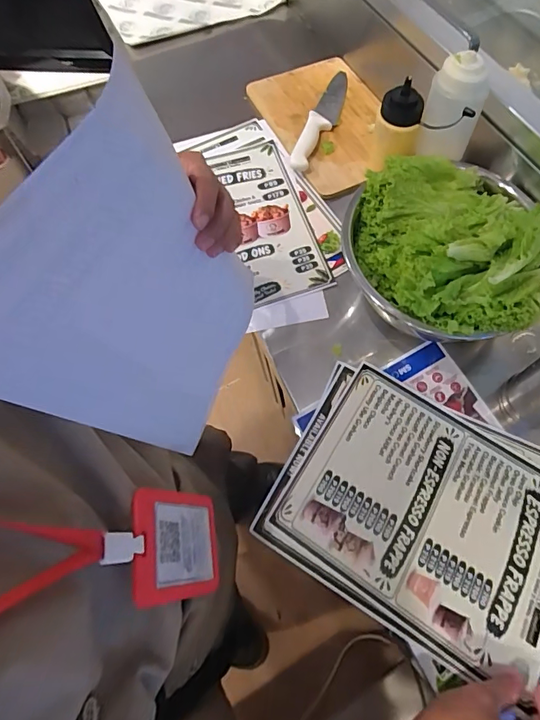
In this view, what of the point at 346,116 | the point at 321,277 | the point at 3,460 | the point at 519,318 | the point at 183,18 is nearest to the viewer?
the point at 3,460

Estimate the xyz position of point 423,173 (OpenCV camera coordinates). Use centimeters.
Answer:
(19.8, -23.9, 49.5)

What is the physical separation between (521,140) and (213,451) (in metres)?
0.553

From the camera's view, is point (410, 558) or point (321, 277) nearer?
point (410, 558)

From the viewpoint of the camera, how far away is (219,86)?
3.043 feet

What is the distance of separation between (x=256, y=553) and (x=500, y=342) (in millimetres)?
907

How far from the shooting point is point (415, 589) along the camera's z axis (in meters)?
0.471

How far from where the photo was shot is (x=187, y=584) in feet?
1.196

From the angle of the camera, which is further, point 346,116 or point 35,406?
point 346,116

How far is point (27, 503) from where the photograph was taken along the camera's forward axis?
269mm

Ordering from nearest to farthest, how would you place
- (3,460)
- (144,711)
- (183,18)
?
(3,460)
(144,711)
(183,18)

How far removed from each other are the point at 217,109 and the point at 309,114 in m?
0.402

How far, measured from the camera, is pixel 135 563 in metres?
0.319

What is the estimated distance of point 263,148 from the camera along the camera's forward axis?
68.3cm

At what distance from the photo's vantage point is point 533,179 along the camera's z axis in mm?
500

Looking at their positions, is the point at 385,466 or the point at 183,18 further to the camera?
the point at 183,18

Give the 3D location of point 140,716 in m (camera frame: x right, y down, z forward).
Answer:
(-0.069, 0.203, 0.321)

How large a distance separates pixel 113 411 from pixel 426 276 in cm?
30.7

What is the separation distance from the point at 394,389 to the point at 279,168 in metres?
0.393

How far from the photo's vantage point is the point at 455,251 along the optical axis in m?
0.437

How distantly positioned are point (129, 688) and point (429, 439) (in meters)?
0.346

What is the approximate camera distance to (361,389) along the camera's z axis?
0.537 m

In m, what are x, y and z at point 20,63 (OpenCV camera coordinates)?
(-0.781, -0.965, 1.360)
